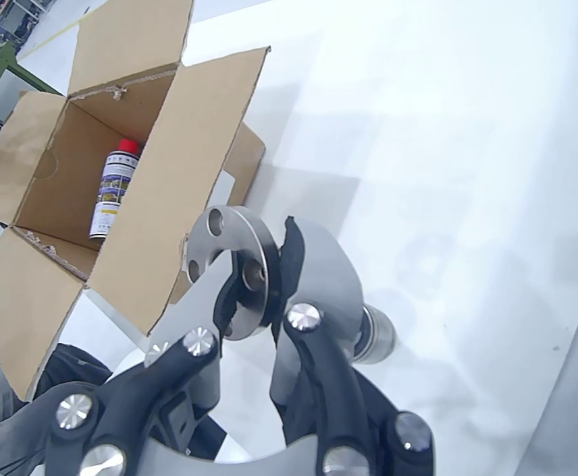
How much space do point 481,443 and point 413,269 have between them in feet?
0.458

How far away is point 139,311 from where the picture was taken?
0.721 ft

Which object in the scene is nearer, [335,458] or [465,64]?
[335,458]

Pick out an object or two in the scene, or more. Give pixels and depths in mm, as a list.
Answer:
- can [113, 189]: 485 mm
- box [41, 175]: 458 mm
- round metal flange [255, 247]: 125 mm

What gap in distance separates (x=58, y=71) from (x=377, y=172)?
458.5cm

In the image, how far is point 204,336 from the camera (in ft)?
0.281

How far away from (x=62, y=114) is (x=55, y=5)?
6519mm

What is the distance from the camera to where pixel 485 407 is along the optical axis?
9.75 inches

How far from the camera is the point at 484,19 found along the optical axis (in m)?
0.349

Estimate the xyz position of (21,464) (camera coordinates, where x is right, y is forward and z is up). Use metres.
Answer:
(-0.680, 0.667, -0.585)

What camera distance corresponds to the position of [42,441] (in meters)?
0.706

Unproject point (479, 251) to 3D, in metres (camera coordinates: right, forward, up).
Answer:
(0.153, 0.285, -0.012)

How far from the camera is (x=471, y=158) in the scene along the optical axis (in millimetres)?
312

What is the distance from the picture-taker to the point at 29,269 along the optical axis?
0.335 m

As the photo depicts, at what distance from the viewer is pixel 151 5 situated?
34.5 cm

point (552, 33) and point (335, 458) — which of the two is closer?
point (335, 458)

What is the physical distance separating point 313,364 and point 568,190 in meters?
0.289
